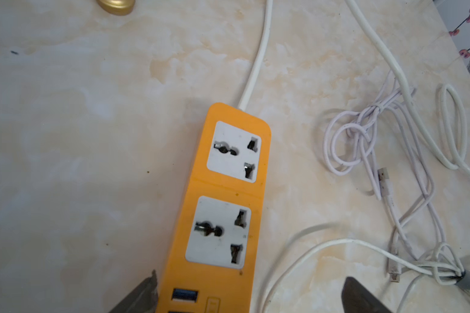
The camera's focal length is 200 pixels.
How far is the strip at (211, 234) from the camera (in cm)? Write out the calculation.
True span ~ 4.6 cm
Edges: (174, 230), (258, 241)
Span in pixels = sqrt((258 - 174)**2 + (241 - 230)**2) = 85 px
Depth = focal length * true span / span in pixels = 200 * 4.6 / 85 = 10.8 cm
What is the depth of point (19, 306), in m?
0.100
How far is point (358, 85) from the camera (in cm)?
26.7
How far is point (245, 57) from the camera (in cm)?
20.2
